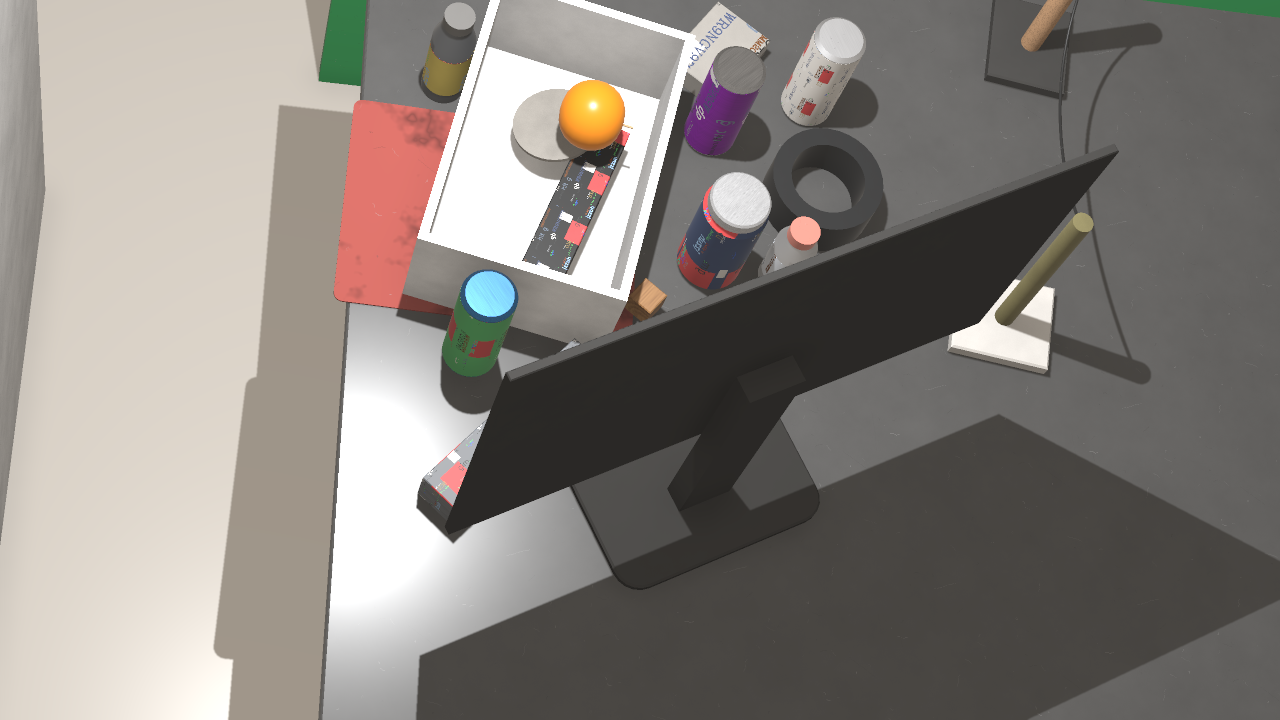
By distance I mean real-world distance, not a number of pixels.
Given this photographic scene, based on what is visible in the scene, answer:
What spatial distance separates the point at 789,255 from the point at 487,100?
0.345 metres

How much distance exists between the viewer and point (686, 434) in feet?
6.794

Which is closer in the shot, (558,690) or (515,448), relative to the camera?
(515,448)

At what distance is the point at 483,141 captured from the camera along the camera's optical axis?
7.629ft

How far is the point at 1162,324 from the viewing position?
2410 millimetres

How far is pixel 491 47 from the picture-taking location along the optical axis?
2.370 meters

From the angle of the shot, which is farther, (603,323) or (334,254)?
(334,254)

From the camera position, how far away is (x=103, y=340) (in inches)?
116.54

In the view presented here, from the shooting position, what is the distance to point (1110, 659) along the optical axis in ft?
7.376

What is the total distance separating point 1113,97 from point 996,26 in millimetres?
148

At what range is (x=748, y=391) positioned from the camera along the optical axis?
196.8 cm

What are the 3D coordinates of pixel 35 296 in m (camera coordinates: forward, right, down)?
(2.965, -0.762, -0.080)

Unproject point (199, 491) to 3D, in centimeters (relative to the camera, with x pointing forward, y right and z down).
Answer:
(290.8, -54.5, 16.3)

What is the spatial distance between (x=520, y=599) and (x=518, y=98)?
52.2 cm

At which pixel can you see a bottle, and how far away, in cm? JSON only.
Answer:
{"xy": [450, 54], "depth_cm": 225.5}

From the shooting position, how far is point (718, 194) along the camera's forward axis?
7.227 ft

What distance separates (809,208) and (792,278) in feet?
1.760

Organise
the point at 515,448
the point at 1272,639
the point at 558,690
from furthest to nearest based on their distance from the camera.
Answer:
the point at 1272,639
the point at 558,690
the point at 515,448
